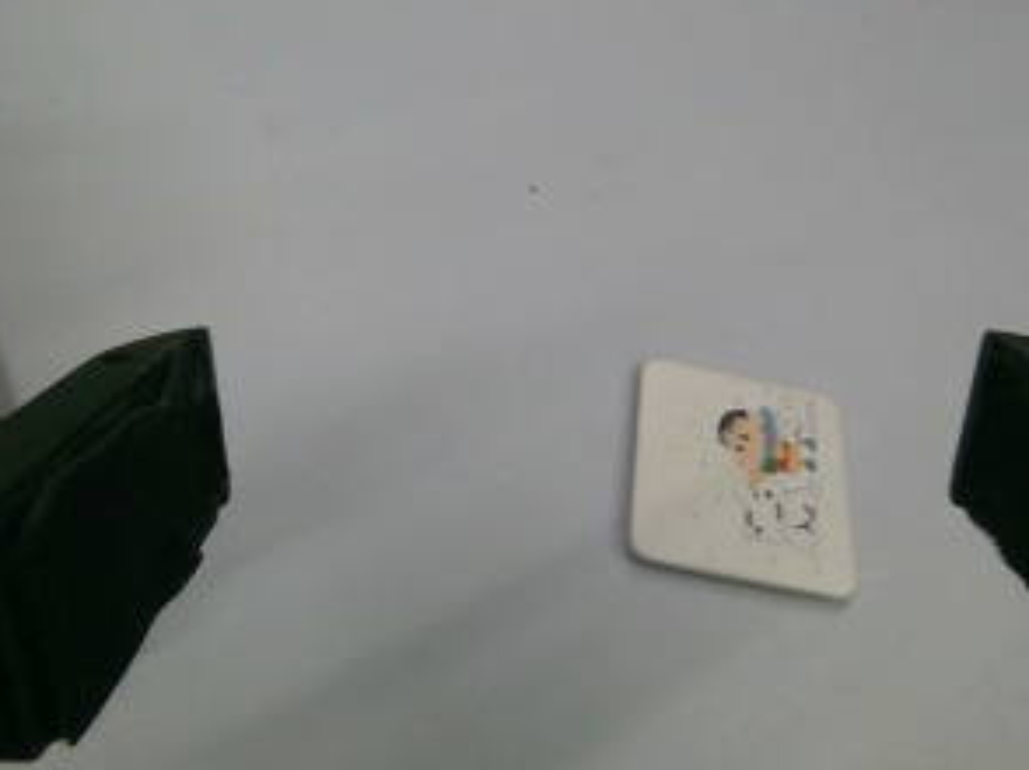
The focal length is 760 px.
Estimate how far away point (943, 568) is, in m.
0.196
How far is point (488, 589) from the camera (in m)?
0.170
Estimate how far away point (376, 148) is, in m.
0.235
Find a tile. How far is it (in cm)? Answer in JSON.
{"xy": [743, 477], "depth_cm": 19.2}
